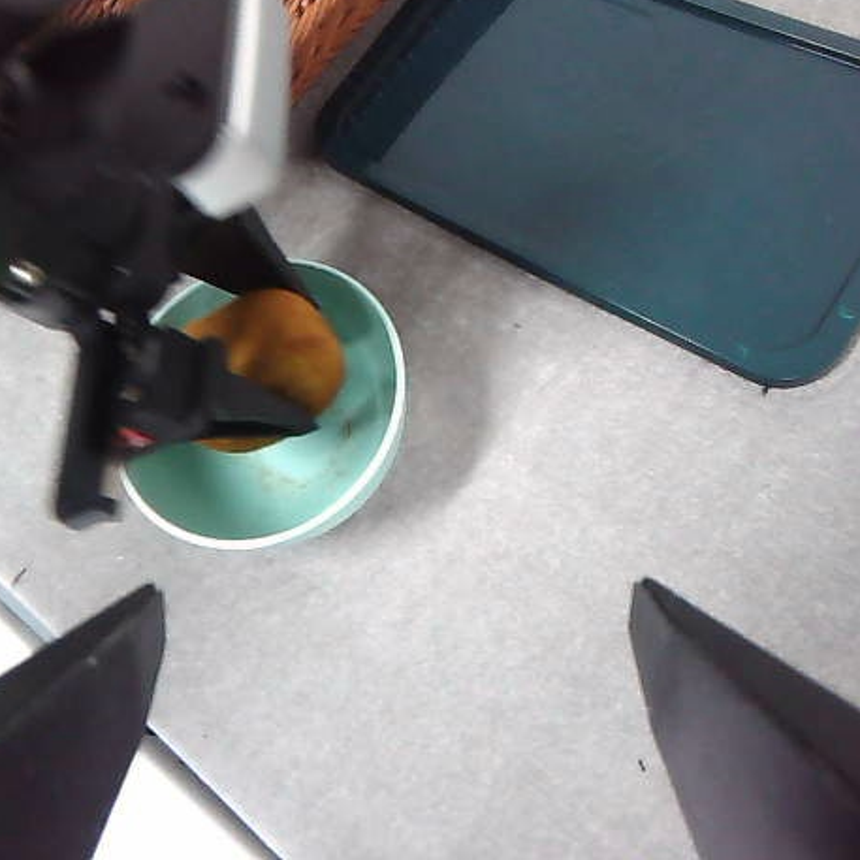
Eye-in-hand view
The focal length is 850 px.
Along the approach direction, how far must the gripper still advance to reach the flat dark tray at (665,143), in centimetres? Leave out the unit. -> 29.8
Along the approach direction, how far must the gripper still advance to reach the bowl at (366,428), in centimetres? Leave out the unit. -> 22.7
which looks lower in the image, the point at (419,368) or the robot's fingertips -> The robot's fingertips.
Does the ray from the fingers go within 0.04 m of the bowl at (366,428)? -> No.
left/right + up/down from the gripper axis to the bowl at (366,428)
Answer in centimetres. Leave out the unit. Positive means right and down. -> -1.4, 6.7
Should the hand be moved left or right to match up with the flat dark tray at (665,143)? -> right
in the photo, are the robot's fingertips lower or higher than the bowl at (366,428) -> Lower.
